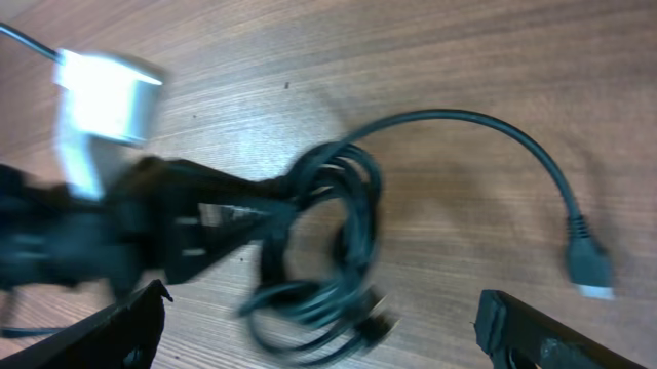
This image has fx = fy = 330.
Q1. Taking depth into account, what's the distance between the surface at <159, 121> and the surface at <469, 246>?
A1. 0.371 m

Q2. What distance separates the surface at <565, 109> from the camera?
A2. 0.214 m

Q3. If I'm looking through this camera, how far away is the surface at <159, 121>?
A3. 0.407 m

